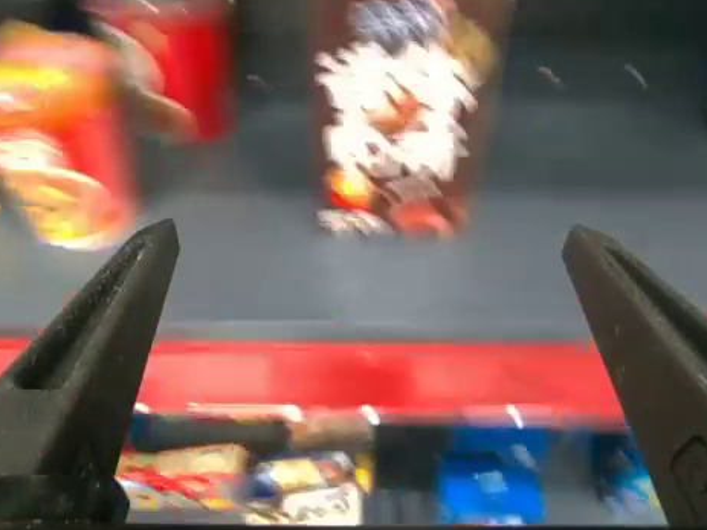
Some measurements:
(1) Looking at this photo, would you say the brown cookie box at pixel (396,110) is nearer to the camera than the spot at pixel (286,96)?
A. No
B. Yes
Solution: B
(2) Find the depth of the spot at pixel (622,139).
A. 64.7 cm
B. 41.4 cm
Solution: B
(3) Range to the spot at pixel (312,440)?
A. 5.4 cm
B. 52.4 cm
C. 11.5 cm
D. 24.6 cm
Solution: B
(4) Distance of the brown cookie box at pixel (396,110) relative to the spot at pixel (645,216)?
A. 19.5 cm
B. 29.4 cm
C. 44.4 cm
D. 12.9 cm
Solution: A
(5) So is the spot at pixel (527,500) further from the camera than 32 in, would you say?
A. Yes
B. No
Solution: B
